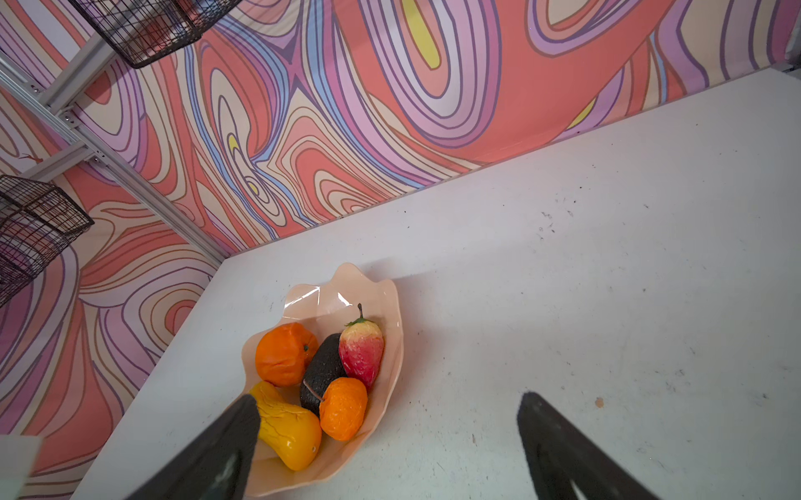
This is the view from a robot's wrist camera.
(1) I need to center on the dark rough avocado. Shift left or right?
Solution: Left
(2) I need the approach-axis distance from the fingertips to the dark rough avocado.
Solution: 175 mm
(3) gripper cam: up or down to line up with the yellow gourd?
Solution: Down
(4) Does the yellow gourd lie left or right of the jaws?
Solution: Left
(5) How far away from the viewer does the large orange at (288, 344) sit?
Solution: 346 mm
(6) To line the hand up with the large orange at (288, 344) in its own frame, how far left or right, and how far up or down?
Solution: 116 mm to the left, 167 mm down
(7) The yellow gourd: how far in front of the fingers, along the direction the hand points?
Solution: 107 mm
